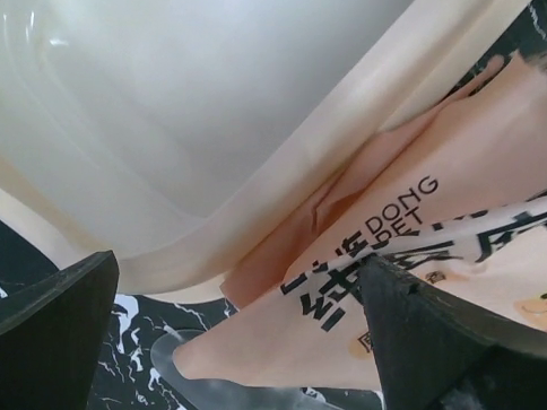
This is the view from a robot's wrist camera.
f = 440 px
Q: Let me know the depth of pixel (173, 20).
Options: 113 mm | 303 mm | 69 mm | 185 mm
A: 303 mm
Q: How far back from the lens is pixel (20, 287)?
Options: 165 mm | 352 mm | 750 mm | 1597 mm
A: 352 mm
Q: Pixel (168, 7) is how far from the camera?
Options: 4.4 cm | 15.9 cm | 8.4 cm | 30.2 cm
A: 30.2 cm
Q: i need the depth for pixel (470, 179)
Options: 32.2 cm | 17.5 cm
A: 17.5 cm
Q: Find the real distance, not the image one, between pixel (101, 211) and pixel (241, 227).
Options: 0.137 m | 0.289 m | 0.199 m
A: 0.137 m
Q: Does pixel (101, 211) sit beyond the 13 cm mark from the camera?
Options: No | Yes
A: Yes
